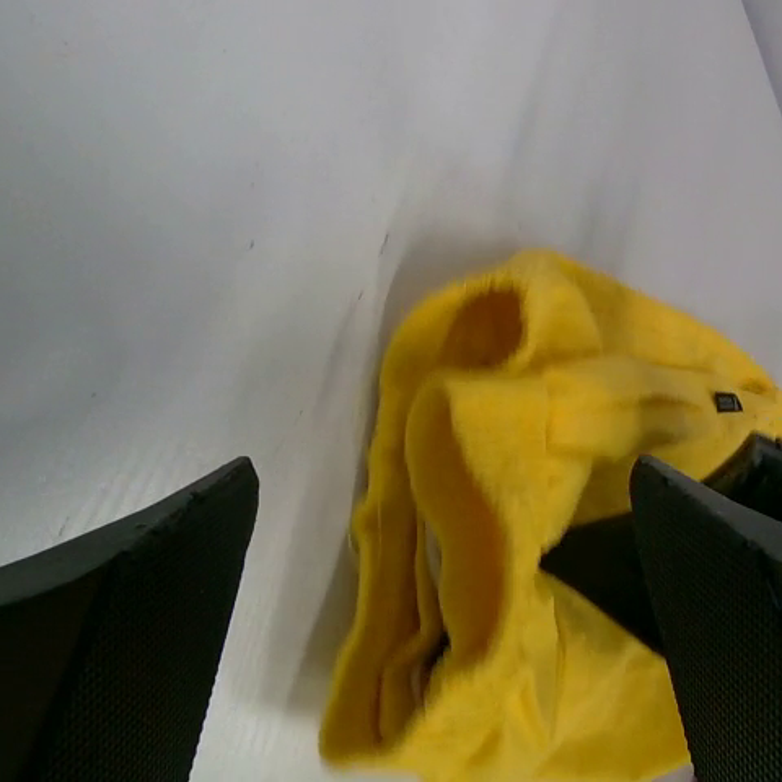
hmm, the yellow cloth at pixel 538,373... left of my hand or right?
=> right
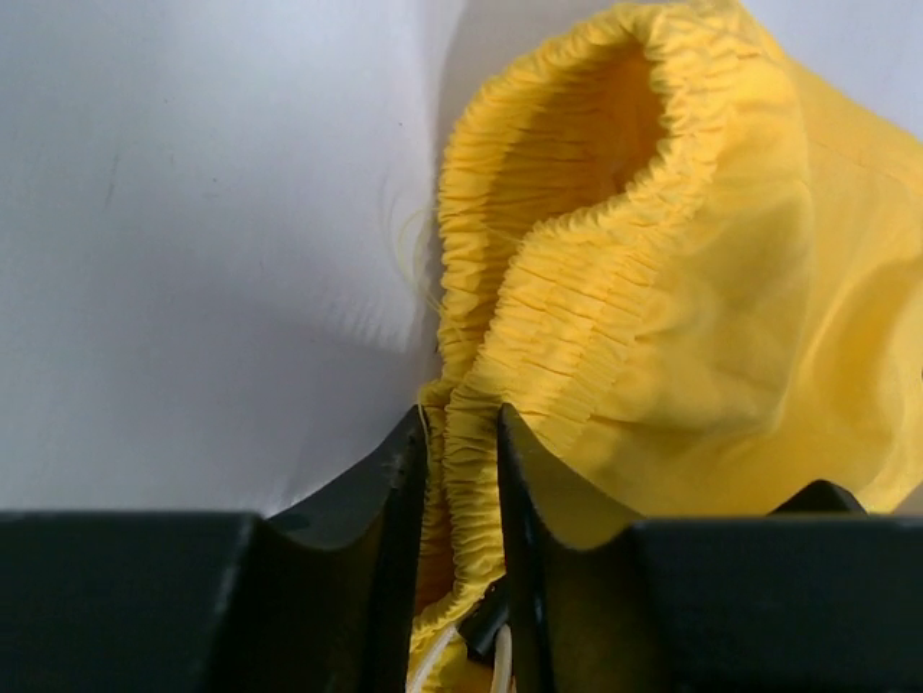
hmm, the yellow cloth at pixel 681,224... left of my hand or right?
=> right
